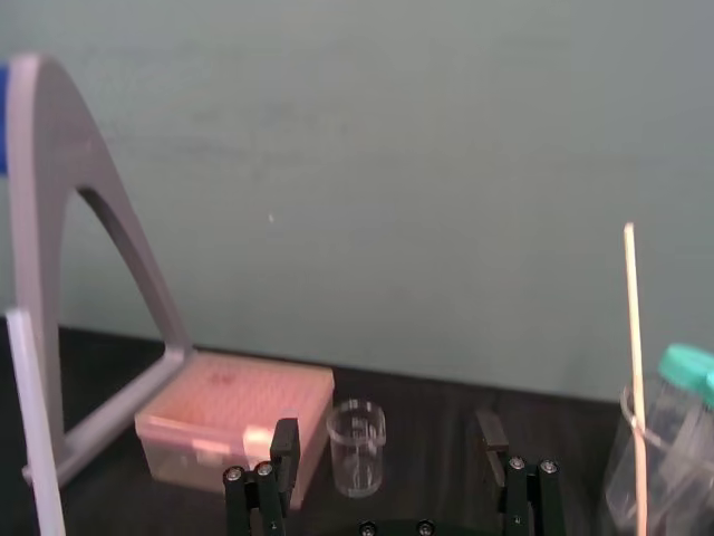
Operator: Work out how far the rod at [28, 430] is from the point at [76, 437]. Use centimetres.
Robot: ~19.9 cm
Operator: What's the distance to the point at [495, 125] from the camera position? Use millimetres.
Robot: ~570 mm
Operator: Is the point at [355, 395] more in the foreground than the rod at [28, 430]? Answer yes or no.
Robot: no
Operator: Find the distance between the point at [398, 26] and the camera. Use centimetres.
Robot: ~55.0 cm
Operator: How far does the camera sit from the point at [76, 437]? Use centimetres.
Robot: ~32.2 cm
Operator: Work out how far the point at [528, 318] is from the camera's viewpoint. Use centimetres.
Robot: ~66.4 cm
